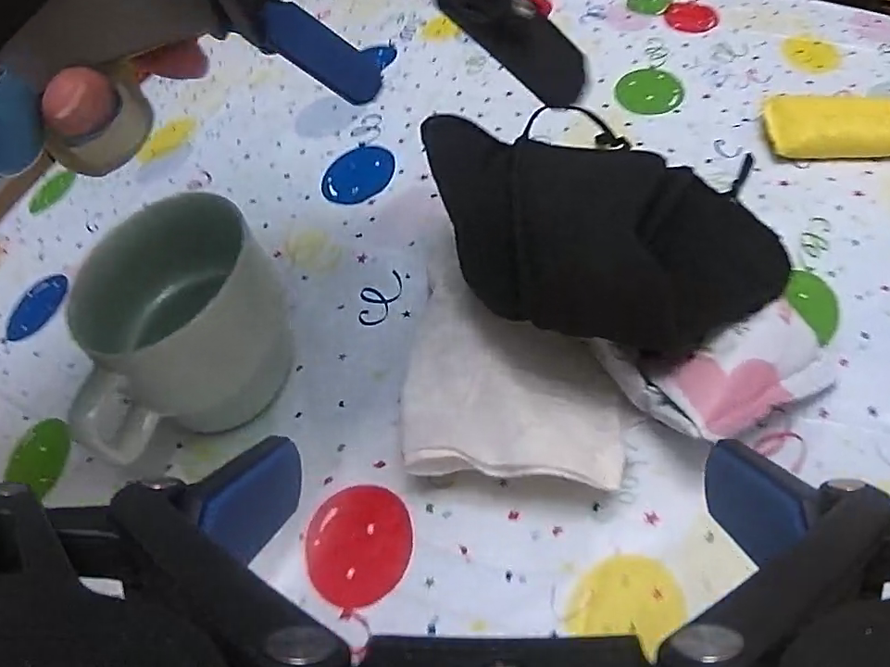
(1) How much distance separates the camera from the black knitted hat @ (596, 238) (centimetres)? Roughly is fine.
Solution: It's about 24 cm away.
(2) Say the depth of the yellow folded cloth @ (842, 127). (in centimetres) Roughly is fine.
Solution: 33 cm.
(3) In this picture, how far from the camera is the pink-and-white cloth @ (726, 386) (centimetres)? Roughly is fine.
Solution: Roughly 23 cm.
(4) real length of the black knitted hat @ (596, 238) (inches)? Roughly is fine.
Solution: Probably 5 in.
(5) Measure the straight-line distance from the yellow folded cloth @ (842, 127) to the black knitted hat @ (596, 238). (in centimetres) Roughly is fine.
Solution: 19 cm or so.
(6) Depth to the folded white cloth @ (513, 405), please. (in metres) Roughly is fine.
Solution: It's about 0.23 m away.
